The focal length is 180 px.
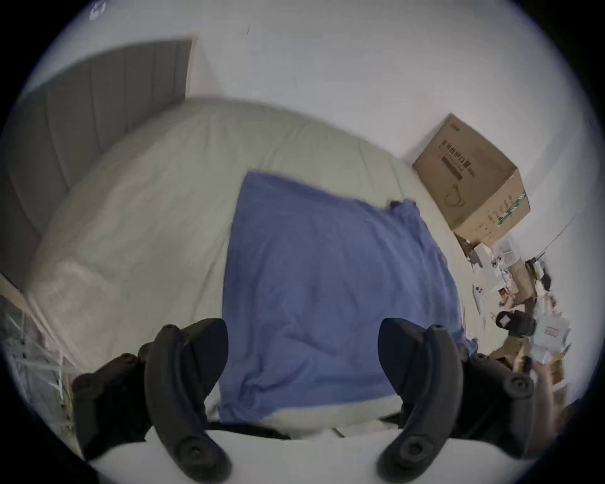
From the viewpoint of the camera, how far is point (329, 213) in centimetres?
42.0

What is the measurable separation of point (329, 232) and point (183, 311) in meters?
0.313

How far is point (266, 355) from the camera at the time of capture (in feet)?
0.717

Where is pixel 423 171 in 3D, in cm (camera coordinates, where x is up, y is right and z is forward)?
(46.9, 78.8, 94.6)

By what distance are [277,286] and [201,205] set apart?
0.715 feet

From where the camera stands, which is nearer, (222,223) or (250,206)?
(222,223)

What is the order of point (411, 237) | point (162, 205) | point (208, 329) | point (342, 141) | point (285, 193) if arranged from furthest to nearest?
point (342, 141)
point (411, 237)
point (285, 193)
point (162, 205)
point (208, 329)

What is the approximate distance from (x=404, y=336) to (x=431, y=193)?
1.119m

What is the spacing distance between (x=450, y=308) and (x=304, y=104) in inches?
43.83

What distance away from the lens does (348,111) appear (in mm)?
810

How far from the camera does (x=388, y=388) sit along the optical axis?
228 mm

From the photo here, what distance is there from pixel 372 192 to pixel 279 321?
49.9cm

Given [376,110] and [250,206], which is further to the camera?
[376,110]

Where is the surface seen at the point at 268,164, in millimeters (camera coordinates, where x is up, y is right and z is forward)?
(212, -94, 451)

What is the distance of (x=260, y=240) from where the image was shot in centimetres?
31.7

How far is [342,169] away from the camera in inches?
22.64

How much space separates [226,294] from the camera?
0.247 meters

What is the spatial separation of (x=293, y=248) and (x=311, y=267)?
48mm

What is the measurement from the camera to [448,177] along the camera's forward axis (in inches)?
29.36

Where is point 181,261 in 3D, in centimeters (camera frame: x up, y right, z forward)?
(-3.0, -19.5, 24.6)

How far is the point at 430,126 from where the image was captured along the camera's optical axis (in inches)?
31.03

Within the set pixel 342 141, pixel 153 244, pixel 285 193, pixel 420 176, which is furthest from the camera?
pixel 420 176

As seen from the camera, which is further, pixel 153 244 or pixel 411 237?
pixel 411 237
